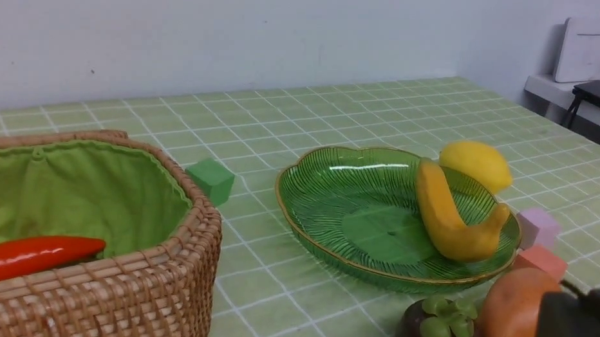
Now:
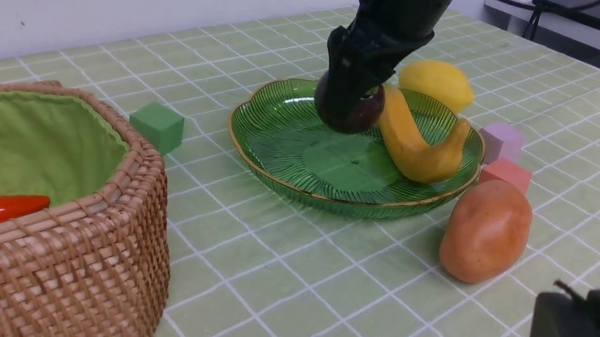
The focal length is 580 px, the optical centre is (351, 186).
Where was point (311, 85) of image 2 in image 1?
[356, 155]
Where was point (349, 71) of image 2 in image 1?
moved
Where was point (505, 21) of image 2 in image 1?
[544, 108]
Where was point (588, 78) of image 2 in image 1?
out of view
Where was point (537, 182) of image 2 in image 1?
[571, 273]
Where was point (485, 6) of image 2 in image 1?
[526, 92]
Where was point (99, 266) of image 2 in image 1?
[153, 315]
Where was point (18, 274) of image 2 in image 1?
[80, 316]
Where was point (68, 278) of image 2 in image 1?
[123, 324]
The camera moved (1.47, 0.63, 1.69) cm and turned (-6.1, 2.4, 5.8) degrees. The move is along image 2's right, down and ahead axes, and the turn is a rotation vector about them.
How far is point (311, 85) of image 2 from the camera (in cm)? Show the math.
Match in image 1: (356, 155)
Lens distortion: small
Without the rotation = (356, 155) rotated by (6.1, -2.4, -5.8) degrees = (325, 93)
Parallax in x = 325 - 311 = 14 px
Pixels from centre = 325 - 351 = -26 px
Depth = (focal length * move right - pixels from centre * move ahead) / parallax = (580 * 1.47 - (-26) * 1.69) / 14 = (852.6 - (-43.94)) / 14 = 896.54 / 14 = 64.0 cm
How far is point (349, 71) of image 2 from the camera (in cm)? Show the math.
Match in image 1: it moved, so can't triangulate
Estimated depth: about 46.8 cm
